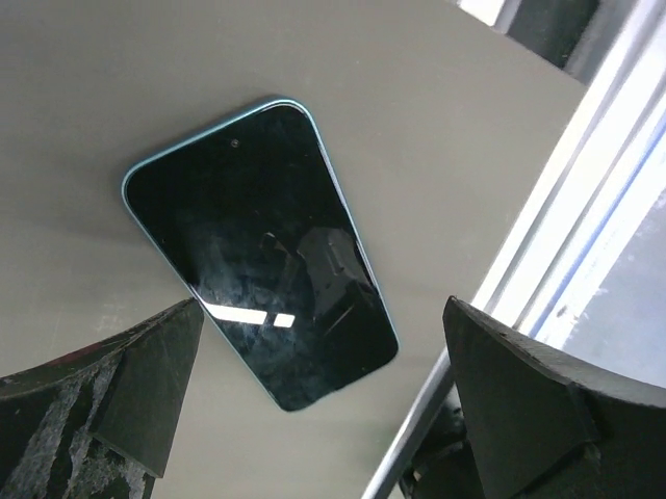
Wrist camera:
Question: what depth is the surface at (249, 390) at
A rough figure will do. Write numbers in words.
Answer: Twenty centimetres

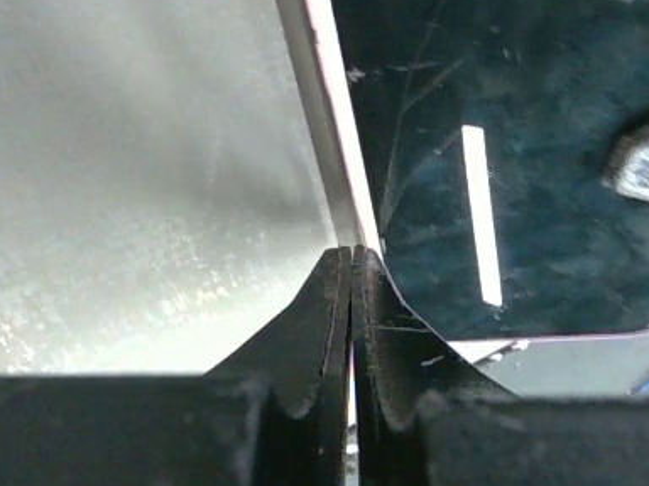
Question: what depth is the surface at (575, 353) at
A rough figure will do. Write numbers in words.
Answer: Twenty-four centimetres

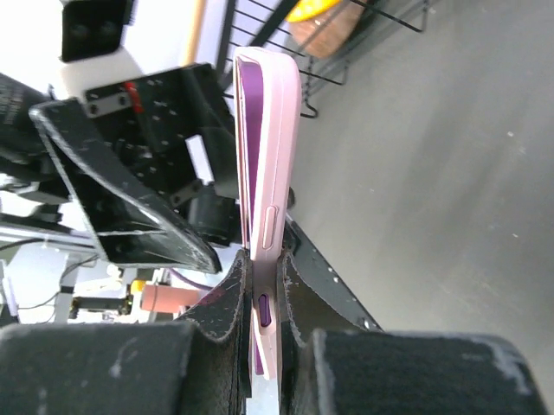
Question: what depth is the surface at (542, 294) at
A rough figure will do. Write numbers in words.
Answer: Twenty centimetres

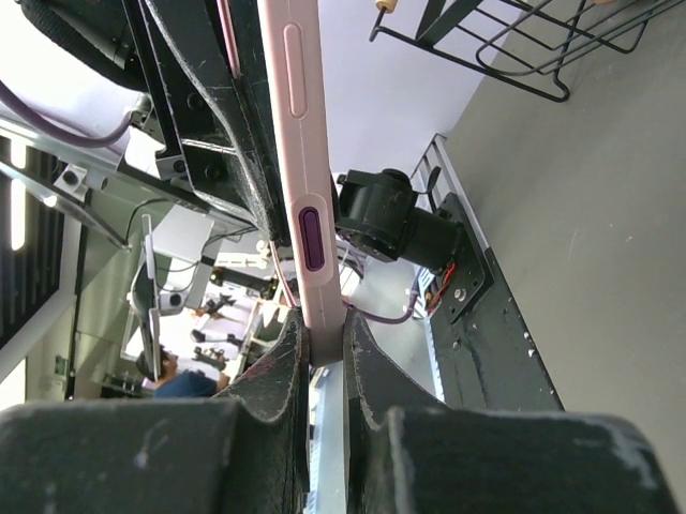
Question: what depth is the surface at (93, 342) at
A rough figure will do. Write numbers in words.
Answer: Four hundred thirty-six centimetres

